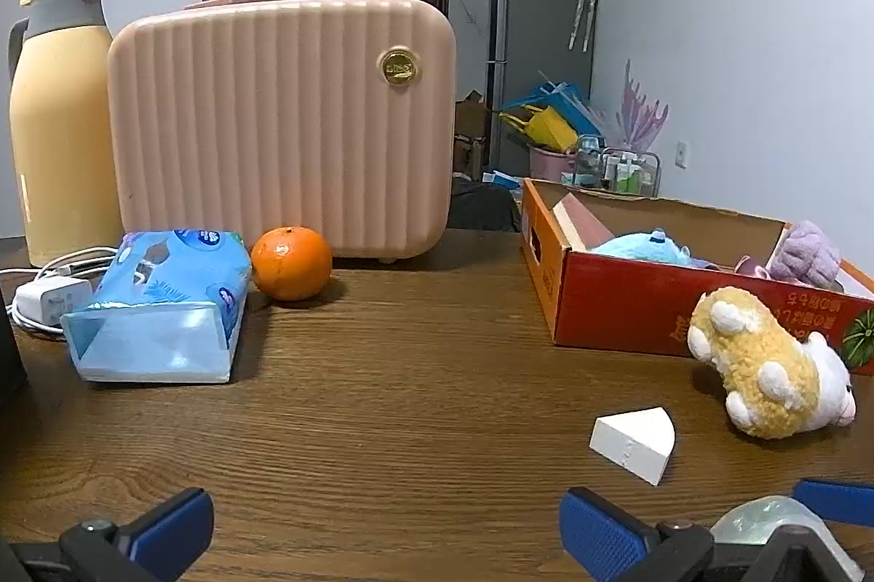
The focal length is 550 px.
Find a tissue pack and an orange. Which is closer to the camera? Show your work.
Tissue pack: at (162, 317), depth: about 29.1 cm
Orange: at (291, 258), depth: about 39.0 cm
Compare the depths: 29.1 < 39.0
Answer: tissue pack
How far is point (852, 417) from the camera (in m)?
0.263
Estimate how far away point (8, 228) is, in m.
2.724
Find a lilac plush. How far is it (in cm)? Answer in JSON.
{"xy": [809, 258], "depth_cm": 33.4}
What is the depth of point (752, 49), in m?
1.091
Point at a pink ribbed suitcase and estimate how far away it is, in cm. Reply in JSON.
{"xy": [295, 104], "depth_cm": 39.6}
